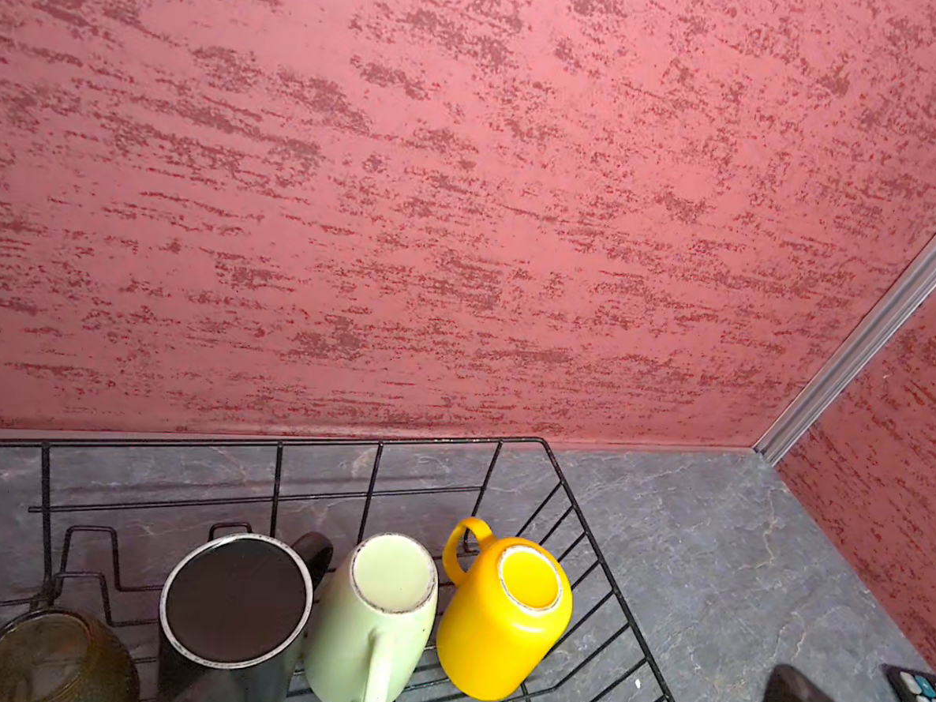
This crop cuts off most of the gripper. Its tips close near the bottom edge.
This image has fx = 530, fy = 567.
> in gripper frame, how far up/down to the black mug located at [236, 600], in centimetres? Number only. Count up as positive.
-14.7
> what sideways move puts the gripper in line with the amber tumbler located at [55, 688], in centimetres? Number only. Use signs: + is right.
-21.6
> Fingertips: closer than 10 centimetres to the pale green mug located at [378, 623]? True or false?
False.
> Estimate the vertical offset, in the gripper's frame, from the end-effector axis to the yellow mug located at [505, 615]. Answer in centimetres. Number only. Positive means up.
-20.4
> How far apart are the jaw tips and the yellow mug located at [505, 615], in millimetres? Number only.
285
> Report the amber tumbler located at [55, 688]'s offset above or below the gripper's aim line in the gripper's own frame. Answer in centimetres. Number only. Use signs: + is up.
-14.8
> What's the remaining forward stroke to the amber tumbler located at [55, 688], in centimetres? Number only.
10.8
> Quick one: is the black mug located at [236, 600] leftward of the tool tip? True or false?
True.
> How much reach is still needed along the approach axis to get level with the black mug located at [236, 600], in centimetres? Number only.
15.9
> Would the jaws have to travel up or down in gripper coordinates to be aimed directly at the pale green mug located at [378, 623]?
down
